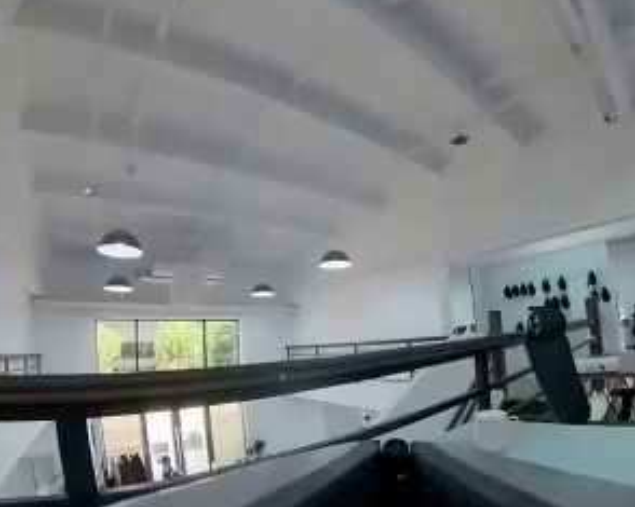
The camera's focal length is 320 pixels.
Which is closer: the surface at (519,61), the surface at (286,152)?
The surface at (519,61)
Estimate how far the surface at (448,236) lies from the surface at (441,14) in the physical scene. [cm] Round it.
370 cm
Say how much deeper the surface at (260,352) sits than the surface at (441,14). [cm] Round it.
410 cm
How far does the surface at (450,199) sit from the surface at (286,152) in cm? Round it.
290 cm
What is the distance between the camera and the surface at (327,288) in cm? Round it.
748 cm
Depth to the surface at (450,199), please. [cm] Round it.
542 cm
